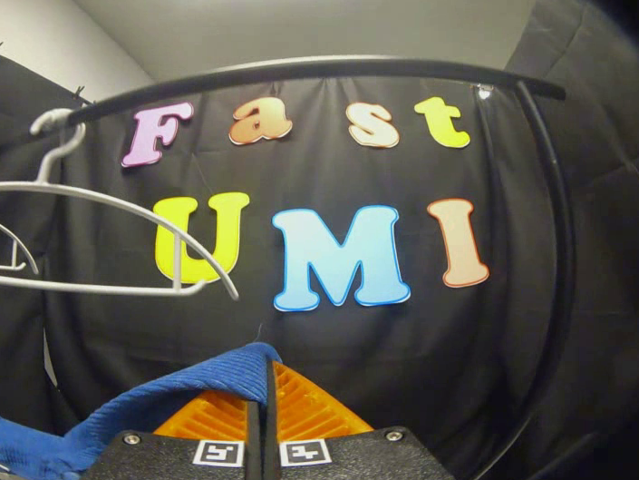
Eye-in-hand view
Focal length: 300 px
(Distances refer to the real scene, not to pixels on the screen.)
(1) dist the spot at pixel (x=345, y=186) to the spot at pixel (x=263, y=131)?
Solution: 14.7 inches
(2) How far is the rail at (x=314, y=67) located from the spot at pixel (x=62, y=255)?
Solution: 42.0 inches
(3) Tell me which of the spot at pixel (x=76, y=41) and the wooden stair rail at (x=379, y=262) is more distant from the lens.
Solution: I can't find the wooden stair rail in this picture.
